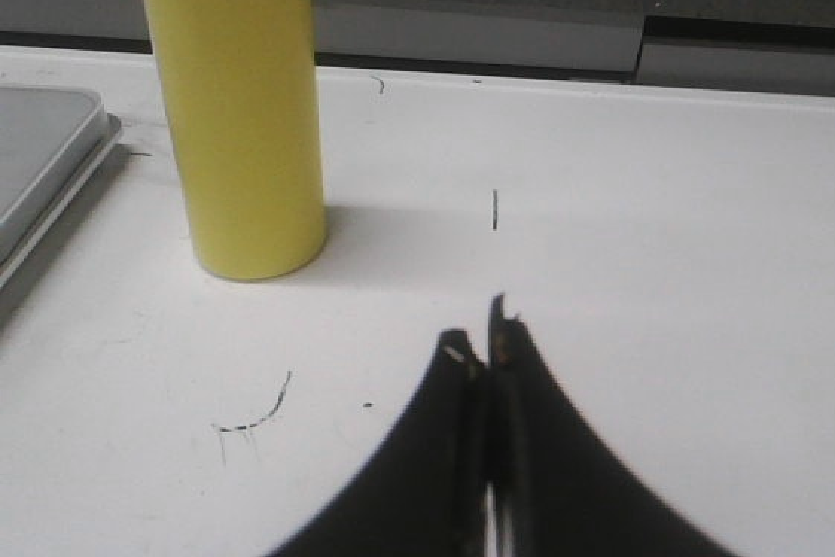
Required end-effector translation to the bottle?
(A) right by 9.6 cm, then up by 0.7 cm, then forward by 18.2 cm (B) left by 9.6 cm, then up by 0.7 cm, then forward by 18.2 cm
(B)

